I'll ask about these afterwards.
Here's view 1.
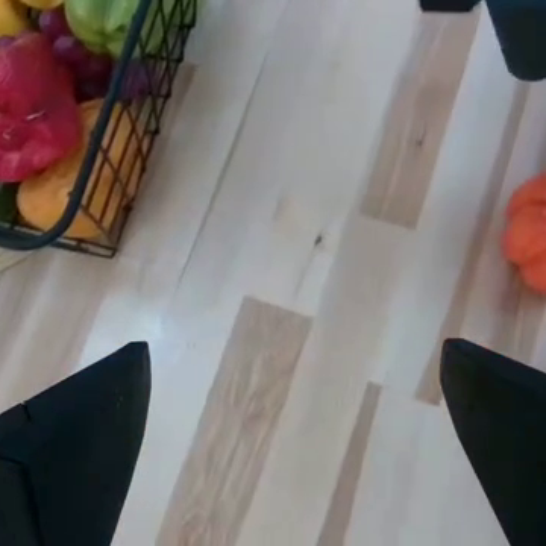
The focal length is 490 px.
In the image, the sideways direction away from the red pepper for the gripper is right.
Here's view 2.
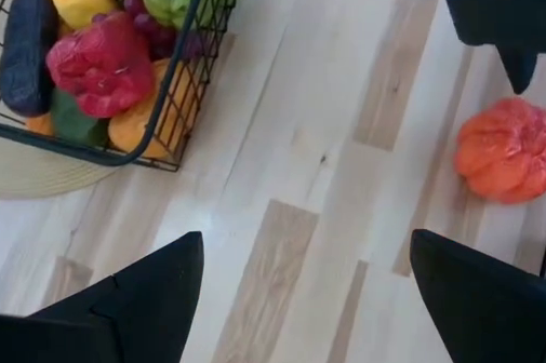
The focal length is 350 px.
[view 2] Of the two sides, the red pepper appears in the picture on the left.
